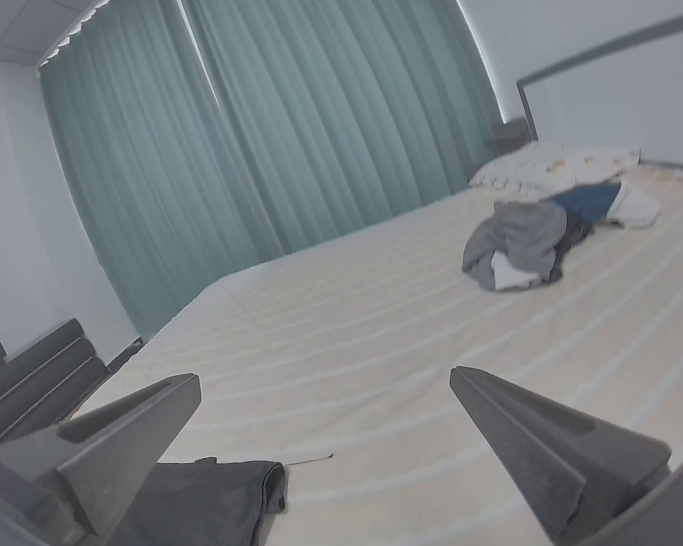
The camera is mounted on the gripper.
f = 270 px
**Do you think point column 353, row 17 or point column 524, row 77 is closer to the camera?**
Point column 524, row 77.

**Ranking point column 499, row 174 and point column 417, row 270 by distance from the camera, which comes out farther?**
Point column 499, row 174.

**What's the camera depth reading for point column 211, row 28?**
Around 125.4 centimeters.

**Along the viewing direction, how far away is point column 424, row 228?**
Around 107.3 centimeters.

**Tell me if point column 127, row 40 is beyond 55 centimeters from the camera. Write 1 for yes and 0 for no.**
1

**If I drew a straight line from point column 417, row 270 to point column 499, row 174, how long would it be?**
Around 75.5 centimeters.

